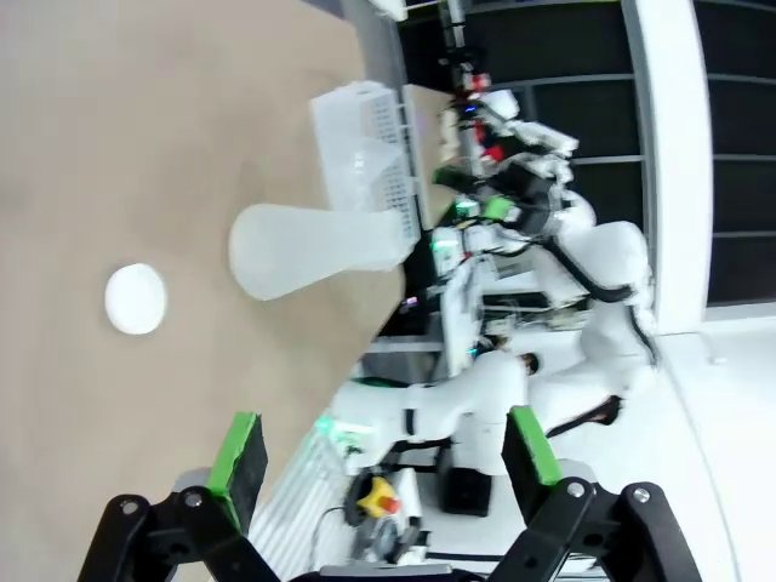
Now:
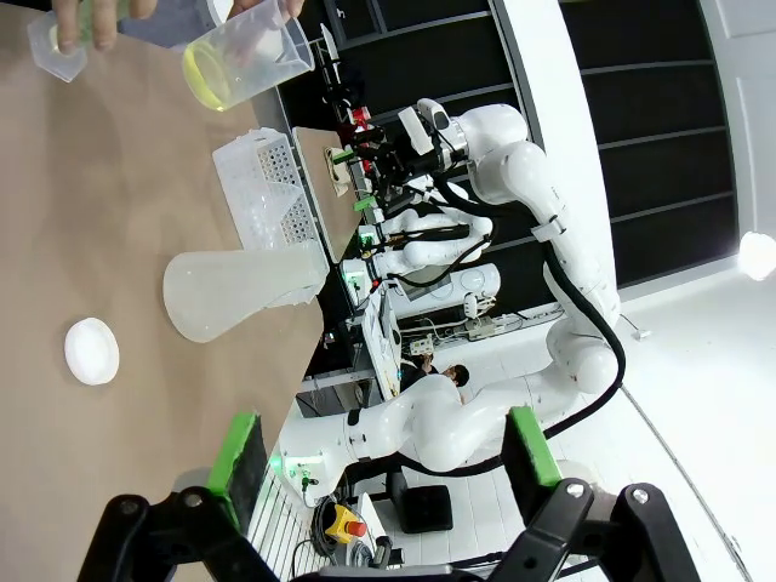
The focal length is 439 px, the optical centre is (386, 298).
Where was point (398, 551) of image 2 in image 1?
[426, 533]
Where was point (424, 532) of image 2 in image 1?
[461, 515]
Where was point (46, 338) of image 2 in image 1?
[86, 282]
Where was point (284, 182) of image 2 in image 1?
[382, 141]
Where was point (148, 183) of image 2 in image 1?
[231, 125]
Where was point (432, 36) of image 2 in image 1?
[558, 15]
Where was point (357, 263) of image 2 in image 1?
[451, 232]
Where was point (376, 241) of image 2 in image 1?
[473, 213]
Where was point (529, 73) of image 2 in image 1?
[652, 69]
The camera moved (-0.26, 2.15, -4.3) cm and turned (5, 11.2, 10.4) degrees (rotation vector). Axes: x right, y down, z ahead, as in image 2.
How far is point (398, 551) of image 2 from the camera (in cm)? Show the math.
In image 1: (426, 533)
Lens distortion: too large to triangulate
Estimated depth ≈ 119.6 cm
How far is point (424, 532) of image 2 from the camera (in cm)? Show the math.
In image 1: (461, 515)
Lens distortion: too large to triangulate
Estimated depth ≈ 286.1 cm
